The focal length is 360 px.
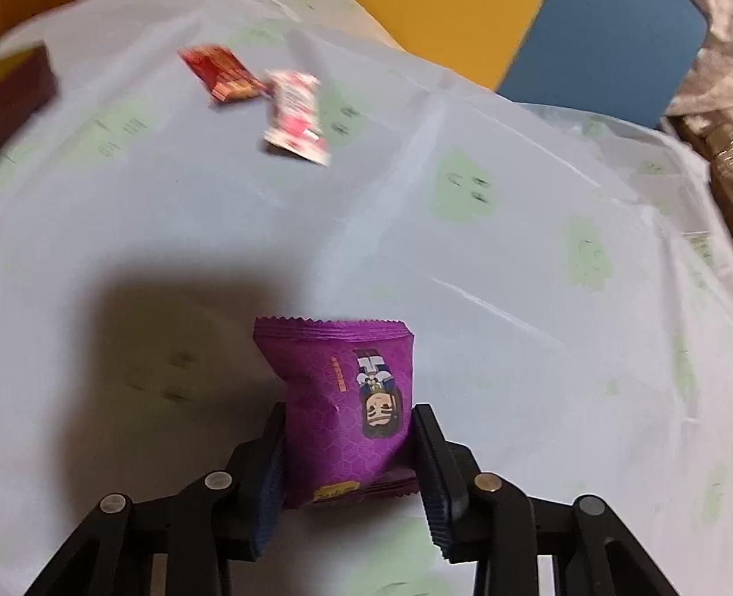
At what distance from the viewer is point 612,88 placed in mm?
553

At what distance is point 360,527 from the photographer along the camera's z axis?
0.106 m

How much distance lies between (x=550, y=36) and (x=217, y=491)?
2.849ft

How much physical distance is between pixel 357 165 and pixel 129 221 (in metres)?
0.119

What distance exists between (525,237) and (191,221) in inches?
6.96

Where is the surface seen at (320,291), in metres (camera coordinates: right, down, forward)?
(-0.018, -0.003, 0.145)

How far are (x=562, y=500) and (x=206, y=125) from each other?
0.265m

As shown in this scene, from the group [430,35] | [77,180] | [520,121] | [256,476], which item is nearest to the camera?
[256,476]

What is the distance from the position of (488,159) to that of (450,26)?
2.067 feet

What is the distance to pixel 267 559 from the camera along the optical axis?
0.306 ft

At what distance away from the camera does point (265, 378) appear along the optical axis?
123mm

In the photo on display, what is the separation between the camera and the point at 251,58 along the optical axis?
0.215 m

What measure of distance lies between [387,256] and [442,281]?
0.028m

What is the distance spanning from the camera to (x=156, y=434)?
103 millimetres

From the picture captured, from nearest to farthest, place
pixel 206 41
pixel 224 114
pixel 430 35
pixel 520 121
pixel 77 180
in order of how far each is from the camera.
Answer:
1. pixel 77 180
2. pixel 224 114
3. pixel 206 41
4. pixel 520 121
5. pixel 430 35

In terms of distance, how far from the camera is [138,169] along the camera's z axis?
0.150 m

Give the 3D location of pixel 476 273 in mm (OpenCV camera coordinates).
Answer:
(54, -12, 171)

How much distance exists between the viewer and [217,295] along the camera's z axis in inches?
5.22

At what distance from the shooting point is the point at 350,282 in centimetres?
15.0

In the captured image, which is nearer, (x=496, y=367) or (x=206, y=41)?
(x=496, y=367)

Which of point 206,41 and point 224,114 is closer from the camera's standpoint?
point 224,114

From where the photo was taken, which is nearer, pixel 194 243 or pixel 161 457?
pixel 161 457

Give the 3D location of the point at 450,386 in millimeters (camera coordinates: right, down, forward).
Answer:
(34, 35, 140)
